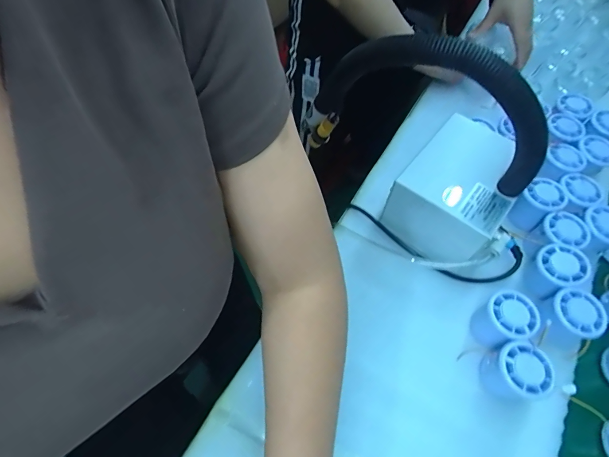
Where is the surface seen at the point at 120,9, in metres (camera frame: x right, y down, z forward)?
(-0.062, -0.074, 0.119)

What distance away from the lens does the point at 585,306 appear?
1.347 ft

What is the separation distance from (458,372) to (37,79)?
449 millimetres

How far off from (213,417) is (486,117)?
0.601 meters

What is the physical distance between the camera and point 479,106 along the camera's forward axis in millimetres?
598

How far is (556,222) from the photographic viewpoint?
1.530 feet

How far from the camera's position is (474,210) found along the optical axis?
0.412m

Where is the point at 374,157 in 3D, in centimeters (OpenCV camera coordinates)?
(11.6, -11.8, 58.7)

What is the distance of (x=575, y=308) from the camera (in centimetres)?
41.2

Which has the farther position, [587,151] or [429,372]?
[587,151]

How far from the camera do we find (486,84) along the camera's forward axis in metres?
0.329

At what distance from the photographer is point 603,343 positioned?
1.571ft

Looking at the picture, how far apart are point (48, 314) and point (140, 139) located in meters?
0.077

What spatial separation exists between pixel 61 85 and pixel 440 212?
0.383 meters

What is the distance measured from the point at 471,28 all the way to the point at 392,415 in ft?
2.207

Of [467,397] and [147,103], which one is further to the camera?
[467,397]

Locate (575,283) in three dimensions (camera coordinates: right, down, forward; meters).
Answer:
(0.319, 0.065, 0.418)

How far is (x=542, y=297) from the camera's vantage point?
45.3 centimetres

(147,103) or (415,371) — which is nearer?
(147,103)

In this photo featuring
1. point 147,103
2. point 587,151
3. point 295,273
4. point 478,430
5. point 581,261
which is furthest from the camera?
point 587,151

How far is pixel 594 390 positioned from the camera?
1.533 feet

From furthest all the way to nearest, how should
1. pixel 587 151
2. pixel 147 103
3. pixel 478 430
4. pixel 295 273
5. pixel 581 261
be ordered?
pixel 587 151 → pixel 581 261 → pixel 478 430 → pixel 295 273 → pixel 147 103
